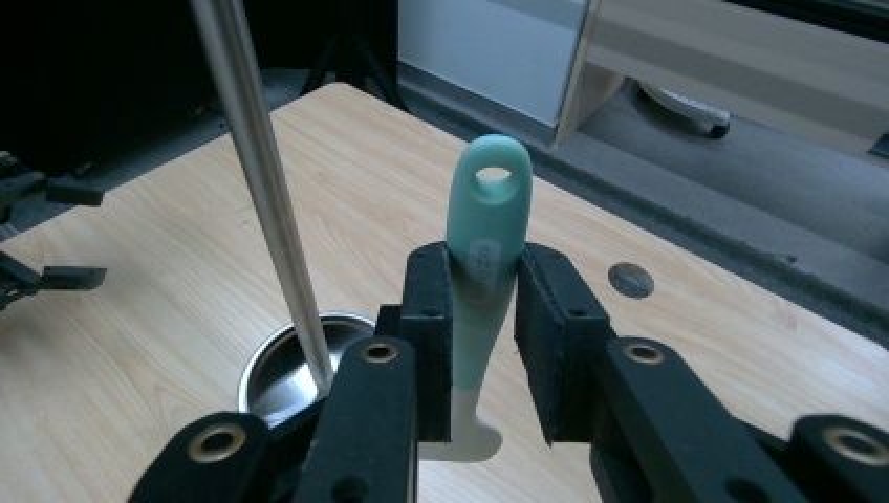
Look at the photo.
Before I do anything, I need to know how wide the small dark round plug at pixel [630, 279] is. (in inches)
1.9 inches

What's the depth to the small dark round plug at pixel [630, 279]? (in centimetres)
49.4 centimetres

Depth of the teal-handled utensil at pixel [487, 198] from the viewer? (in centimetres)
9.4 centimetres

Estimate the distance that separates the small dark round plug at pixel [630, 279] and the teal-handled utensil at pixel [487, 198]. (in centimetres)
44.6 centimetres

